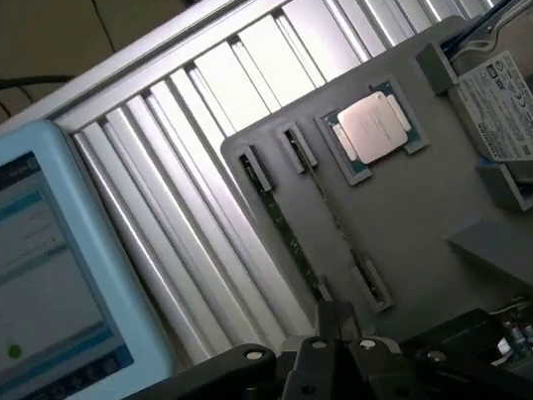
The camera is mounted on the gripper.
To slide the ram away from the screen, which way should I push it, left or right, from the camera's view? Right
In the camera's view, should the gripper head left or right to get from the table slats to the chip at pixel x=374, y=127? Right
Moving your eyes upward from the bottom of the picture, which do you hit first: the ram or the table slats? The ram
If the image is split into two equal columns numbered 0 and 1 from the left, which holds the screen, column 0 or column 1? Column 0
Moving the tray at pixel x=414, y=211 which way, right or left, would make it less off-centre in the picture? Left
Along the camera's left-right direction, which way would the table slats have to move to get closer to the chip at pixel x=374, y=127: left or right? Right
